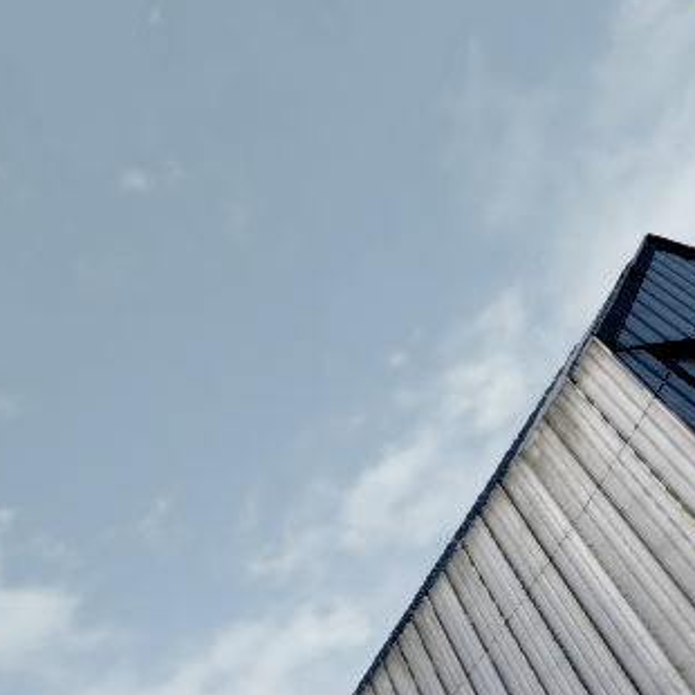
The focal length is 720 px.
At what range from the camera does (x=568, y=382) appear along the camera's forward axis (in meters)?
20.5

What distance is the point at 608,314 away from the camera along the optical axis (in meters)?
22.0

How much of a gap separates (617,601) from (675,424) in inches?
192

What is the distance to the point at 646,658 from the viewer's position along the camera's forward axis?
57.3 ft

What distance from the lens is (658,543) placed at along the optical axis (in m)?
17.5

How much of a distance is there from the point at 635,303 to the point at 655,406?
7038 mm

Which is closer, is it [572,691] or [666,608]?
[666,608]

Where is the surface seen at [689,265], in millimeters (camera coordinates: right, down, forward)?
(14037, -3287, 29977)

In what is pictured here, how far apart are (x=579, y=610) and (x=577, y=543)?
1.80 meters

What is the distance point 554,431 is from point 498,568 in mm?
4938

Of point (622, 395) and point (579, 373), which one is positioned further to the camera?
point (579, 373)

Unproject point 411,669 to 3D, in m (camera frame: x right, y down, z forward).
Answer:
(2.37, 11.92, 26.07)

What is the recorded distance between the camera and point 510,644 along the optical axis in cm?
2167

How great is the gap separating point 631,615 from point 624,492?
3065 millimetres

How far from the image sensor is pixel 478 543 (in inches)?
918

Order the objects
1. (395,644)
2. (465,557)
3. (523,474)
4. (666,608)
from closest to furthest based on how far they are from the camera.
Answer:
(666,608)
(523,474)
(465,557)
(395,644)

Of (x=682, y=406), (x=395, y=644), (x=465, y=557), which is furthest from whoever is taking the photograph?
(x=395, y=644)

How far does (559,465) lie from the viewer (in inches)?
807

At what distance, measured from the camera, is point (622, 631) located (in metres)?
18.2

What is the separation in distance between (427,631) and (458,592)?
250cm

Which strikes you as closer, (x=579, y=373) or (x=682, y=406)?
(x=682, y=406)

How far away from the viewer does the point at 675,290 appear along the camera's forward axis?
1050 inches

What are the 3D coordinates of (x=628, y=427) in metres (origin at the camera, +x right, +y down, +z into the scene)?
(7.22, 2.08, 18.52)
